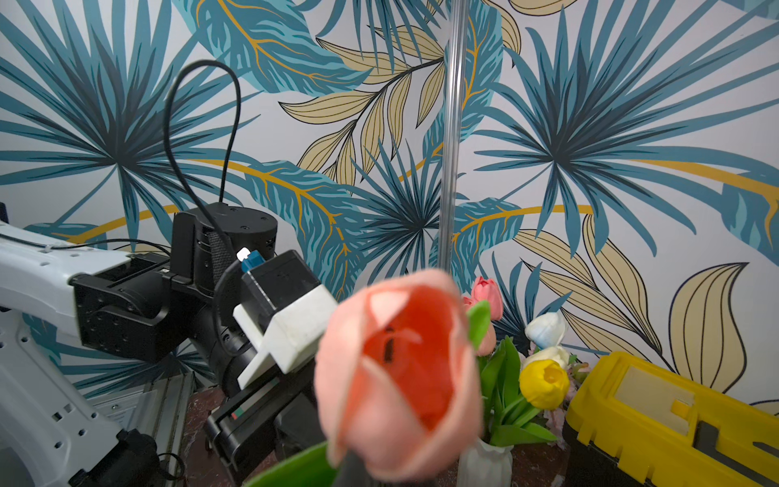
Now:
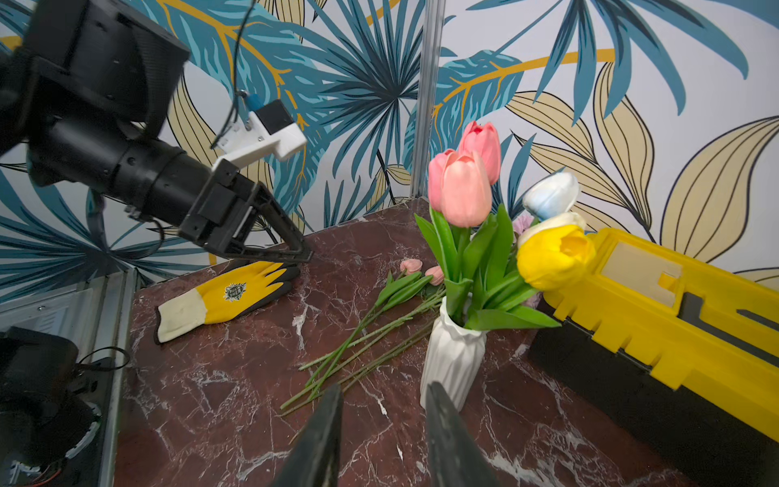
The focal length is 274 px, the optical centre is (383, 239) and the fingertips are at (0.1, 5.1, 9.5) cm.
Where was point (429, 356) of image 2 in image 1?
[461, 476]
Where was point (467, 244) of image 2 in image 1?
[484, 366]
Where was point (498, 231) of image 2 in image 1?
[507, 357]
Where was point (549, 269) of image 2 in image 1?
[539, 392]
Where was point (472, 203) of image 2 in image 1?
[480, 339]
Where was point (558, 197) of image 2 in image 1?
[549, 332]
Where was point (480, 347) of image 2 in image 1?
[506, 466]
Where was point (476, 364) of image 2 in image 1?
[504, 485]
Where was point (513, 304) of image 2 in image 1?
[525, 420]
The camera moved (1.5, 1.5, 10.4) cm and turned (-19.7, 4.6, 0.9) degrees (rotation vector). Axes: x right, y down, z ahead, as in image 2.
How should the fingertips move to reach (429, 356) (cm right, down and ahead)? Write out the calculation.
Same point in image 1: (461, 476)
Lens distortion: small, but non-square pixels can throw off triangulation
Depth ~ 31.9 cm
Right of the camera ~ 5.5 cm
Down from the camera ~ 12.7 cm
From the fingertips = (right, down, depth) - fingertips = (5.5, 12.7, 31.9) - (0.1, 5.1, 9.5) = (5.4, 7.6, 22.4) cm
Between the fingers? no
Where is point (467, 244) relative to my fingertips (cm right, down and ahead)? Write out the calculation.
Same point in image 1: (484, 366)
Lens distortion: small, but non-square pixels can throw off triangulation
Depth ~ 22.5 cm
Right of the camera = (x - centre x) * depth / focal length = (467 - 383) * 22.5 / 274 = 6.9 cm
Down from the camera = (y - centre y) * depth / focal length = (244 - 239) * 22.5 / 274 = 0.4 cm
From the fingertips = (right, down, depth) - fingertips = (6.9, 0.4, 22.5) - (0.1, 5.1, 9.5) = (6.8, -4.7, 13.0) cm
Between the fingers? no
